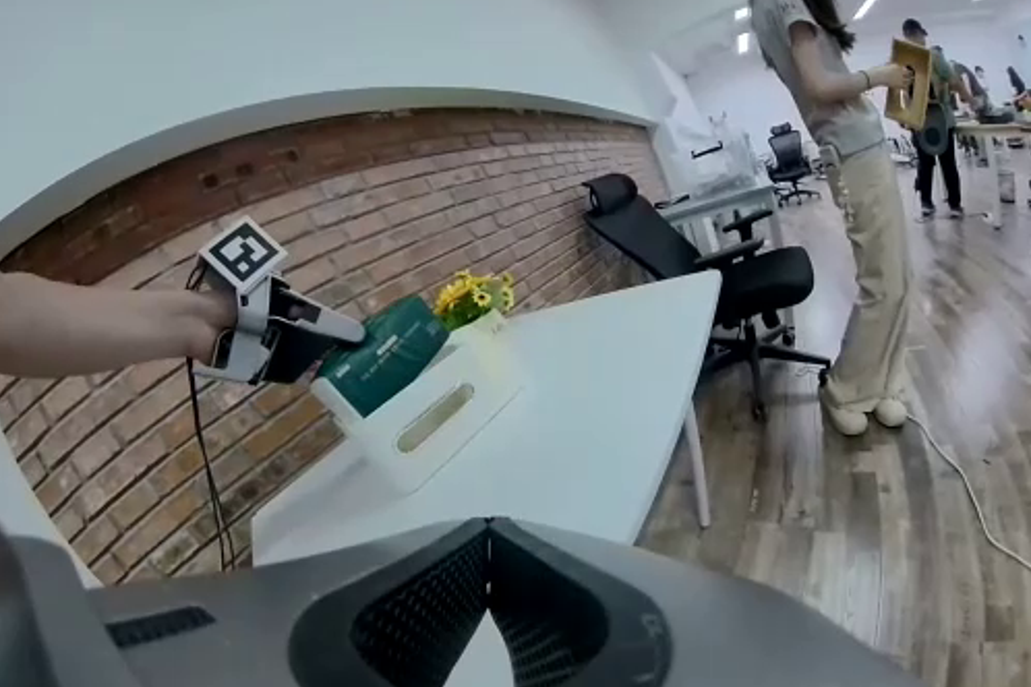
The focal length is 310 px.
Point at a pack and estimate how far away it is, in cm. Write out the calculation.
Position in the image: (379, 356)
Edges: (364, 341), (404, 386)
Size in pixels = √((404 - 364)² + (386 - 341)²) = 60 px
True size ≈ 6.7 cm
Depth = focal length · true size / size in pixels = 310 · 6.7 / 60 = 34.6 cm
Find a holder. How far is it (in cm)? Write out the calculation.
Position in the image: (437, 414)
Edges: (357, 444), (477, 333)
Size in pixels = √((477 - 357)² + (444 - 333)²) = 163 px
True size ≈ 19.6 cm
Depth = focal length · true size / size in pixels = 310 · 19.6 / 163 = 37.3 cm
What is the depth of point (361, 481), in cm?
42.3
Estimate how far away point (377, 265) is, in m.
0.694
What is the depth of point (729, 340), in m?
1.219
